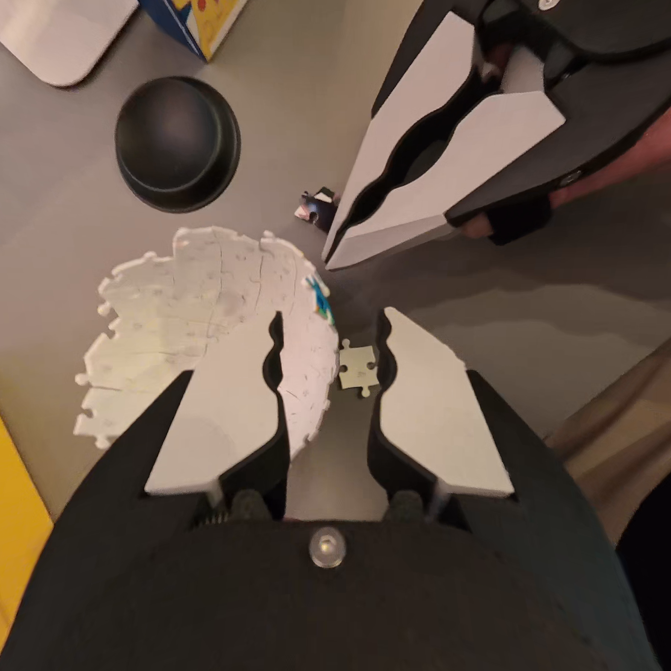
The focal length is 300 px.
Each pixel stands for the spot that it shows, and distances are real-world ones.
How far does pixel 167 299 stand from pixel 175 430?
4.70 inches

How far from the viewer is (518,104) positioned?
99mm

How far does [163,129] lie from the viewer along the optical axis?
0.654ft

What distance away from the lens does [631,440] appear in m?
0.23

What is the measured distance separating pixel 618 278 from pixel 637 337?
40 millimetres

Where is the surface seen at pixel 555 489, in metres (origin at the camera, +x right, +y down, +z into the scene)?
(0.044, 0.031, 0.061)

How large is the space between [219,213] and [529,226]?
0.19m

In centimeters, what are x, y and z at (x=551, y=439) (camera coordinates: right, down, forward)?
(16.4, 7.9, 23.4)

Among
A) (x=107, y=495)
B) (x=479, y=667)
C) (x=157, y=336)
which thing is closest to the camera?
(x=479, y=667)

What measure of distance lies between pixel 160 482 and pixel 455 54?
0.523 ft

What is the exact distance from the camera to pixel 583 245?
197 millimetres

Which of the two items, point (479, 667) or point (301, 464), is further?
point (301, 464)

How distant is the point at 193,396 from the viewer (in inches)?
3.21

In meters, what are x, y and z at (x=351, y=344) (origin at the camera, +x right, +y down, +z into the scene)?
(0.010, 0.006, 0.212)

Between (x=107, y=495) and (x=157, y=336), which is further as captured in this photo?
(x=157, y=336)

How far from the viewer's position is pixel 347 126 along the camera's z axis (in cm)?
20.4

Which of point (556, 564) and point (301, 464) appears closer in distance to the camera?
point (556, 564)

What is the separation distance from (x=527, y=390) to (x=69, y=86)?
38.7 cm

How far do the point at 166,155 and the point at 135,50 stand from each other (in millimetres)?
85

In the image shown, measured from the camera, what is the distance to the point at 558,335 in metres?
0.20

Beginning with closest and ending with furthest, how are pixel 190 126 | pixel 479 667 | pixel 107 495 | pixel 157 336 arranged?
pixel 479 667, pixel 107 495, pixel 157 336, pixel 190 126

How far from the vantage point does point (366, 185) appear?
0.13m

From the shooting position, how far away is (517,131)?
0.326ft
